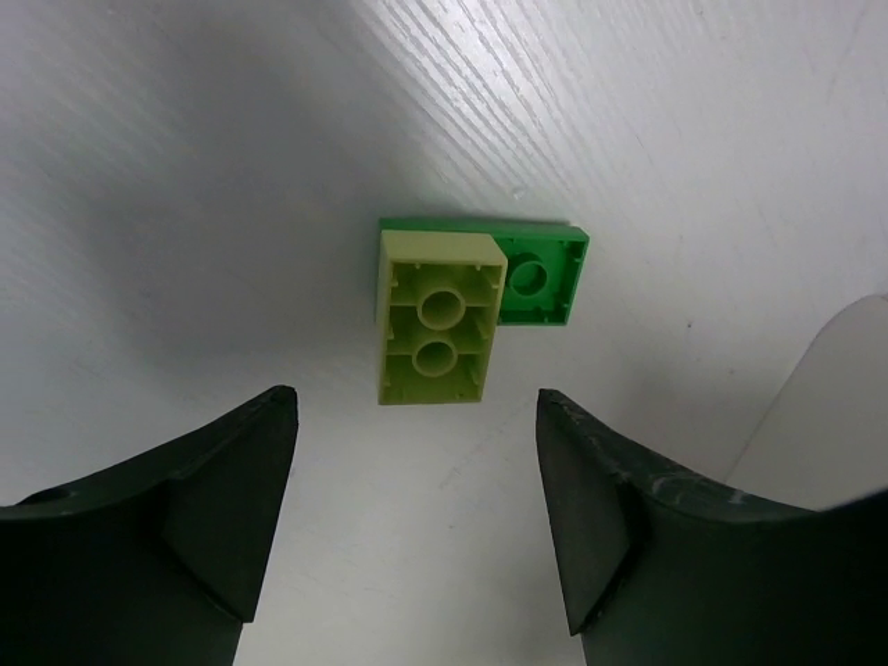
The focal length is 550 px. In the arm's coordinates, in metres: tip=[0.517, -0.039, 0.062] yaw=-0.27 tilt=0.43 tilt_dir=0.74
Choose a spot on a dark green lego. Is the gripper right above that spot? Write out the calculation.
Dark green lego: pixel (544, 253)
Spot straight below the gripper: (406, 377)
Offset right in the image ≈ 0.049 m
Offset up in the image ≈ 0.026 m
Image right, in the arm's axes = (cos(yaw), sin(yaw)) = (cos(-0.27), sin(-0.27)) = (0.964, -0.267)
Image up, in the arm's axes = (-sin(yaw), cos(yaw)) = (0.267, 0.964)
Move = offset right * image right + offset up * image up = 0.049 * (0.964, -0.267) + 0.026 * (0.267, 0.964) = (0.054, 0.012) m
Target = tip + move = (0.517, -0.039) + (0.054, 0.012) = (0.571, -0.027) m
Distance to move = sqrt(0.054^2 + 0.012^2) = 0.055 m
Lined up (within 0.02 m)? 0.055 >= 0.02, so no
